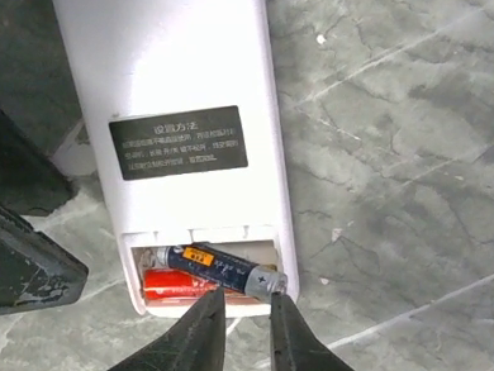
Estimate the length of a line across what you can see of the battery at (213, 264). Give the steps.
Physical span ≈ 4.1 cm
Edge pixels: (160, 247), (285, 289)
Span in the image = √((285 - 160)² + (289 - 247)²) = 132 px
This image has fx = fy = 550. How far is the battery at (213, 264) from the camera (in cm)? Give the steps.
Depth = focal length · physical span / span in the image = 550 · 4.1 / 132 = 17.1 cm
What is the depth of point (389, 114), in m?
0.156
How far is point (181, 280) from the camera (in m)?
0.173
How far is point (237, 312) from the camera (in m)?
0.175
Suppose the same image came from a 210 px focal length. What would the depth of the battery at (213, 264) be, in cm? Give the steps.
Depth = focal length · physical span / span in the image = 210 · 4.1 / 132 = 6.5 cm
